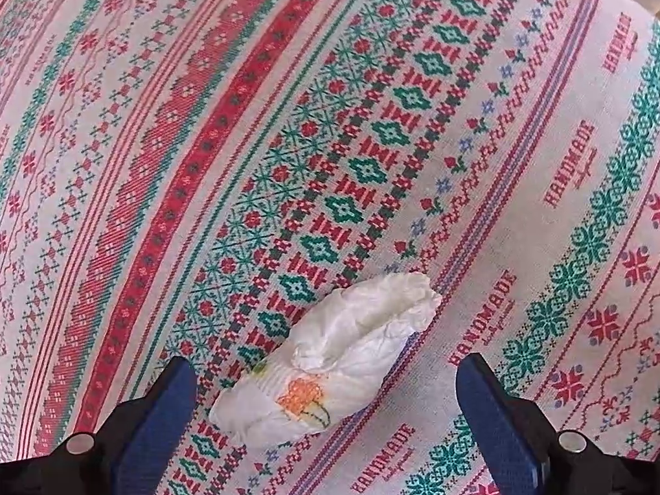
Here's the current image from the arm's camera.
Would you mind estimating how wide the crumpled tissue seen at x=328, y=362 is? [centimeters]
3.8 cm

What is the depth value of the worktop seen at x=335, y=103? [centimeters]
15.8 cm

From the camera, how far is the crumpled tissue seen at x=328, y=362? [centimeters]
12.9 cm

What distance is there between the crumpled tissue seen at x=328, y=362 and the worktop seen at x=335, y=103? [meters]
0.103 m

